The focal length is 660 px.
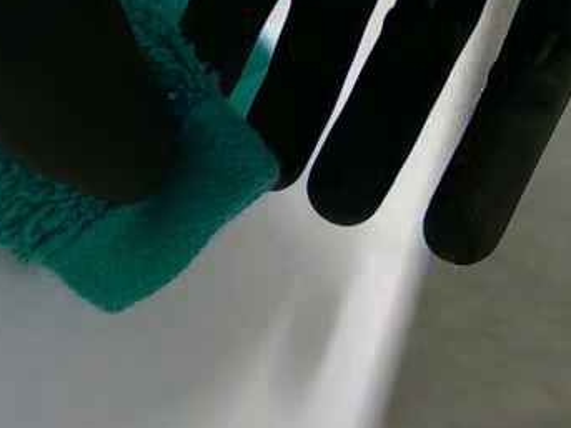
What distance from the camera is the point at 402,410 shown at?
1.012 m

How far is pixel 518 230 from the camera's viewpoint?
77.1cm

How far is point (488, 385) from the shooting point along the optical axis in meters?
0.921

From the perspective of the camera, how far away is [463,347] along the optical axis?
35.32 inches

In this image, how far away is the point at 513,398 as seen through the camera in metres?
0.919

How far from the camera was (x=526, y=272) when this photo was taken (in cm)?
79.7

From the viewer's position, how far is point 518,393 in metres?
0.911
